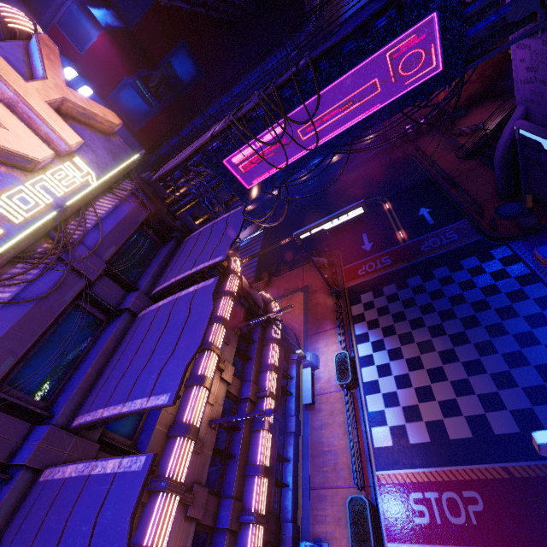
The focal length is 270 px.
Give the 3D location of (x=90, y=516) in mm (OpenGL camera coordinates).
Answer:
(-3179, -4216, -4742)

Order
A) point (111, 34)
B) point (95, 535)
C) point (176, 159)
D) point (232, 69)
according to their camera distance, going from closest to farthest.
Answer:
point (95, 535) < point (176, 159) < point (111, 34) < point (232, 69)

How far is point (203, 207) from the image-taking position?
20234mm

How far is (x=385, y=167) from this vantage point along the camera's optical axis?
35.0 meters

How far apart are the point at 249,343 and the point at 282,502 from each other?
8.29m

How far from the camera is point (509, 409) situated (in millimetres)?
12570

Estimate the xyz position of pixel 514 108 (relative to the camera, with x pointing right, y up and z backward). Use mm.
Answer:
(20824, 14240, -23672)

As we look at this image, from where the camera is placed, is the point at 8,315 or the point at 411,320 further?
the point at 411,320

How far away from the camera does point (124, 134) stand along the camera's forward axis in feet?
137

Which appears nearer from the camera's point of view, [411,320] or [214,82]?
[411,320]

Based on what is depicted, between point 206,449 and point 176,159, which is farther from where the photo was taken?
point 176,159

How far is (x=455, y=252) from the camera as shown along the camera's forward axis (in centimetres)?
2011

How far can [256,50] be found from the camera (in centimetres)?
4909

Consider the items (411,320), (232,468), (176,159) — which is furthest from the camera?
(411,320)

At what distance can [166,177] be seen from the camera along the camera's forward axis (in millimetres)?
17672

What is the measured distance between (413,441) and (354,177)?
32.4m

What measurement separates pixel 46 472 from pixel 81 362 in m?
3.08

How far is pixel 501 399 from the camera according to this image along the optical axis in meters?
13.0

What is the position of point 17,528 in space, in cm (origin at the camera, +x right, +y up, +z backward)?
(-524, -523, -560)

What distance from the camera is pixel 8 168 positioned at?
7.63 metres

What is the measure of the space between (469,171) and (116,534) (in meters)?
32.2

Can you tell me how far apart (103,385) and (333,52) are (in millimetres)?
16454

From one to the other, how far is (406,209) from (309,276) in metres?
11.4
